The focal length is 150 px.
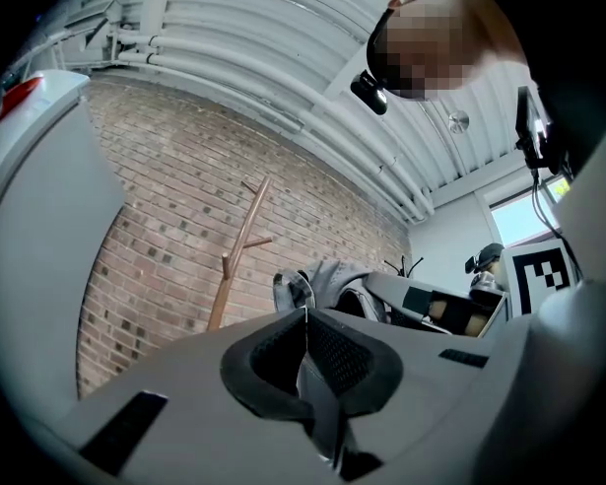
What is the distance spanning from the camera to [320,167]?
4.188 ft

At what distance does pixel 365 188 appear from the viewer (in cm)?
158.2

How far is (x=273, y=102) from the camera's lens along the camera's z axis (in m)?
0.840

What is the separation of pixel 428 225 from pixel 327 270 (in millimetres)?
2388

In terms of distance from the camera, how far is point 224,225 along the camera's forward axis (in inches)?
27.44

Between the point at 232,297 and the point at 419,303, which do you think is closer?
the point at 419,303

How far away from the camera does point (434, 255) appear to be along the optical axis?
5.218ft

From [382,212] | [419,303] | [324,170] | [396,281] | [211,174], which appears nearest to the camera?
[419,303]

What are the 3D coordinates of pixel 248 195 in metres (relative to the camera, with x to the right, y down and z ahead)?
(-0.316, -0.271, 0.813)

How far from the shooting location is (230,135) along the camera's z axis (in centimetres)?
84.8

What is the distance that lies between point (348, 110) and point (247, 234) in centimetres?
154.0

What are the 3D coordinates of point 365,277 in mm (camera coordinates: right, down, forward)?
(74, 42, 167)

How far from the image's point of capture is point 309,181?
3.696 ft

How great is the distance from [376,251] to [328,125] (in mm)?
1217

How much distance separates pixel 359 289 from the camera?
5.85 inches

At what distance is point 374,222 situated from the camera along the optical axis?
59.24 inches

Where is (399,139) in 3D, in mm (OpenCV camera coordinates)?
(1063, -1131, 1251)

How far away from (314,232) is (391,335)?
947 millimetres

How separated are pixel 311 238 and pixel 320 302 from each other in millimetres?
794

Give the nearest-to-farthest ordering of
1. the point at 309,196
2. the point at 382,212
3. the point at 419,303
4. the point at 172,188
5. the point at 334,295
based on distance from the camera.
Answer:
the point at 419,303 → the point at 334,295 → the point at 172,188 → the point at 309,196 → the point at 382,212

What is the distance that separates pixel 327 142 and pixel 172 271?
1463mm

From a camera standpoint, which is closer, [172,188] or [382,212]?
[172,188]

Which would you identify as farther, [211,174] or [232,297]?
[211,174]
